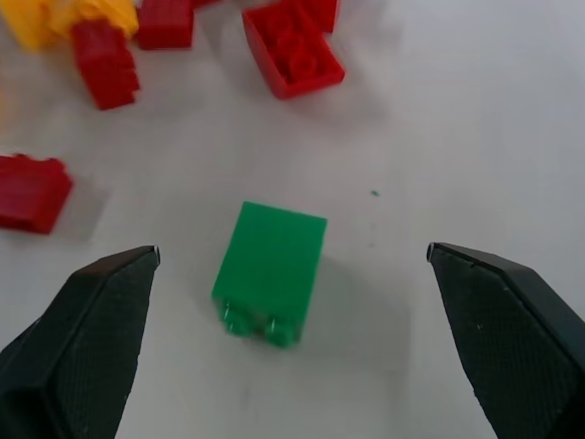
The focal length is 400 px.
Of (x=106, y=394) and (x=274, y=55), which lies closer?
(x=106, y=394)

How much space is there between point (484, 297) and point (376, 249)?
0.291ft

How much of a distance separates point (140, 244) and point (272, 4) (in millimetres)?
146

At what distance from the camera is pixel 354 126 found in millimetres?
202

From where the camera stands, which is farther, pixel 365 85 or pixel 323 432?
pixel 365 85

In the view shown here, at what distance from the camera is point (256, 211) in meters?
0.142

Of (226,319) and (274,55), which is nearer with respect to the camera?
(226,319)

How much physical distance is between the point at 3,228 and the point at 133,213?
56mm

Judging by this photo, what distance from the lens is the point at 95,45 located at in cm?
18.2

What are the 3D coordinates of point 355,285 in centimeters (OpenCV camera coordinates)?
(2.5, 2.6, 15.9)

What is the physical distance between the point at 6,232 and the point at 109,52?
9.3cm

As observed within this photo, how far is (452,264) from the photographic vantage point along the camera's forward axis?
0.094 metres

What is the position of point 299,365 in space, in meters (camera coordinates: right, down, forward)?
(0.002, 0.053, 0.144)

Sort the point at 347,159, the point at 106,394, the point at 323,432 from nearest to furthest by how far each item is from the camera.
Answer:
the point at 106,394
the point at 323,432
the point at 347,159

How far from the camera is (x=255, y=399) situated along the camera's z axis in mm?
137

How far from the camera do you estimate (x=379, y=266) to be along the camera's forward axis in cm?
16.4

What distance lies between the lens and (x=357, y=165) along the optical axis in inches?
7.50

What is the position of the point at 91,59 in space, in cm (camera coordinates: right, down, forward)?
(-9.2, -7.4, 17.8)

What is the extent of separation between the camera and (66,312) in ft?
0.209

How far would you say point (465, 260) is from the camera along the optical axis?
8.8 cm

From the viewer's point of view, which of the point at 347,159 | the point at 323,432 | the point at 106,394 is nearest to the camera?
the point at 106,394

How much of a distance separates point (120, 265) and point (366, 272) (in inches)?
4.18
